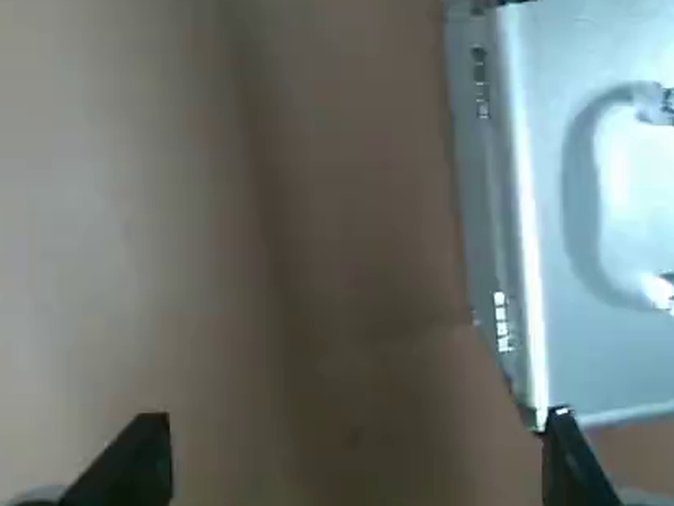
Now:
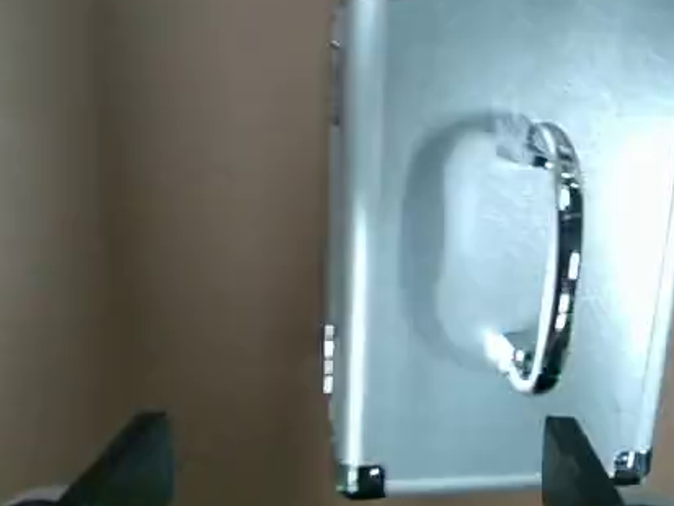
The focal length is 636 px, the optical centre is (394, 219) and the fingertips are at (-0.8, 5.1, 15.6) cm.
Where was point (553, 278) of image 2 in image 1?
out of view
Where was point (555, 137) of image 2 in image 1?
out of view
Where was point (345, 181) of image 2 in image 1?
[506, 165]
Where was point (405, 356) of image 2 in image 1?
[577, 308]
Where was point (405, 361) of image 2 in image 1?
[578, 312]
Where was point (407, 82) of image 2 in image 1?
[551, 71]
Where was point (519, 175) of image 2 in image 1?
[659, 135]
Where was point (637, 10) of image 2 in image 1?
out of view
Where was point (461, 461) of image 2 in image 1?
[635, 392]
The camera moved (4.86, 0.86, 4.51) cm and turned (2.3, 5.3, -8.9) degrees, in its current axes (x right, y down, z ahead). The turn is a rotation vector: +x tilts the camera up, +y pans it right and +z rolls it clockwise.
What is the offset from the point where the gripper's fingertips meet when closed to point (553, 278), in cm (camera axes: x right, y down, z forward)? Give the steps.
In image 1: out of view, so can't triangulate
Depth by eye ≈ 22.7 cm
Right of the camera = (x − centre x) × depth / focal length = (553 − 394) × 22.7 / 636 = 5.7 cm
Down from the camera = (y − centre y) × depth / focal length = (278 − 219) × 22.7 / 636 = 2.1 cm
Offset = (right, down, depth) − fingertips = (5.7, 2.1, 22.7) − (-0.8, 5.1, 15.6) = (6.5, -3.0, 7.1) cm
Would the fingertips close on that exact spot? no
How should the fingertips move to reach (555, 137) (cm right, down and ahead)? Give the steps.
In image 1: out of view, so can't triangulate
Depth by eye ≈ 24.2 cm
Right of the camera = (x − centre x) × depth / focal length = (555 − 394) × 24.2 / 636 = 6.1 cm
Down from the camera = (y − centre y) × depth / focal length = (137 − 219) × 24.2 / 636 = -3.1 cm
Offset = (right, down, depth) − fingertips = (6.1, -3.1, 24.2) − (-0.8, 5.1, 15.6) = (6.9, -8.2, 8.6) cm
Would the fingertips close on that exact spot? no
